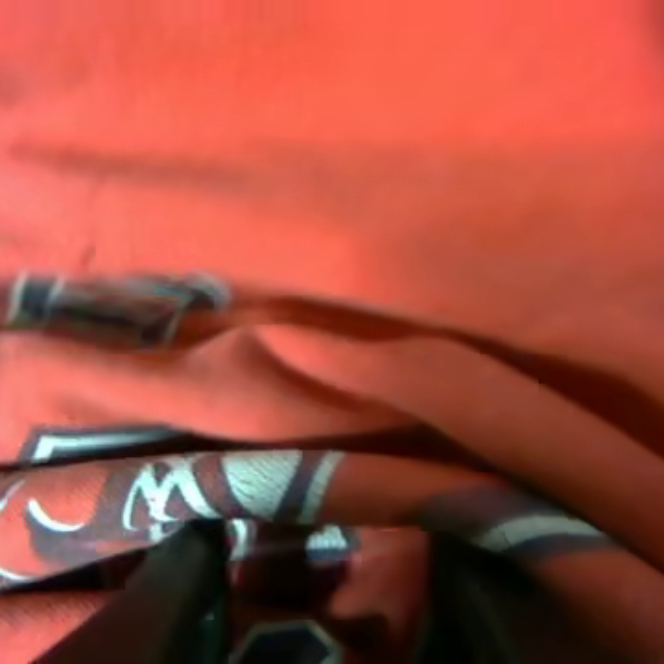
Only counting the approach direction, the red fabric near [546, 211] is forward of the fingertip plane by 1.1 in.
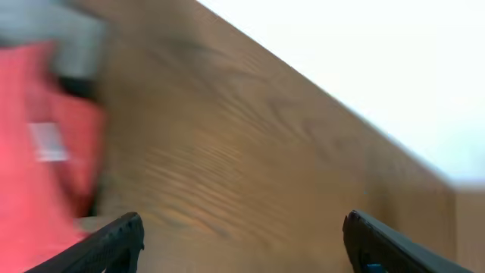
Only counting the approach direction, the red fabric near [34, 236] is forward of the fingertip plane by 2.6 in.
